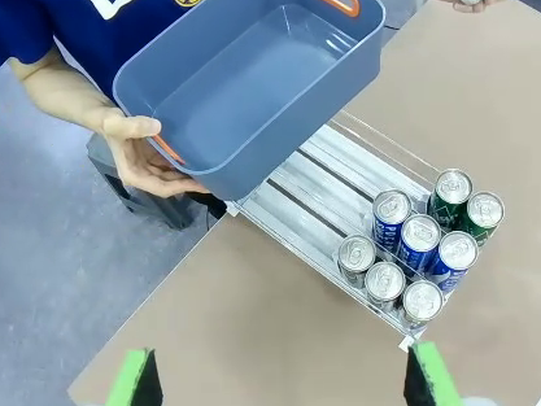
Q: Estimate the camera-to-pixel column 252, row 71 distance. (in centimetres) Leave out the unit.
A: 58.7
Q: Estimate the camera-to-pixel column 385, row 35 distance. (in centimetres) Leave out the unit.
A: 203.1
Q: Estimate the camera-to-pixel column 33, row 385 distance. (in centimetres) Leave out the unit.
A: 164.5
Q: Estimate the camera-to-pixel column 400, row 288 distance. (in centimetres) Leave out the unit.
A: 57.5
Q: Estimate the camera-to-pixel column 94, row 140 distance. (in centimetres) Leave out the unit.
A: 153.6
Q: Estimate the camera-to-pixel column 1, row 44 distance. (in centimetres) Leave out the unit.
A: 55.7
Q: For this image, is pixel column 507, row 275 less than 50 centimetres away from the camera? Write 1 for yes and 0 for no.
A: 0
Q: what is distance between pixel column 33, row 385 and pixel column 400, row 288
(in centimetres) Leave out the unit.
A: 169.0
